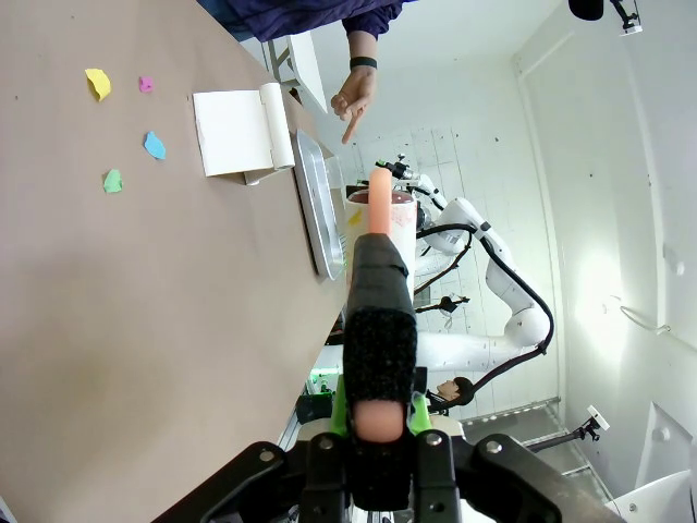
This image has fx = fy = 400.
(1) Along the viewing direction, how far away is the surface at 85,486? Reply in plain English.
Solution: From where the picture was taken, the surface at 85,486 is about 168 mm away.
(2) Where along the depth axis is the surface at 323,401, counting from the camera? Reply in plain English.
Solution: From the look of it, the surface at 323,401 is 1004 mm from the camera.
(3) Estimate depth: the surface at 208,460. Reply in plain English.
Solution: The range from the camera to the surface at 208,460 is 308 mm.
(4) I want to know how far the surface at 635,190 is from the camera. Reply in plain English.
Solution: The surface at 635,190 appears at a camera distance of 2083 mm.
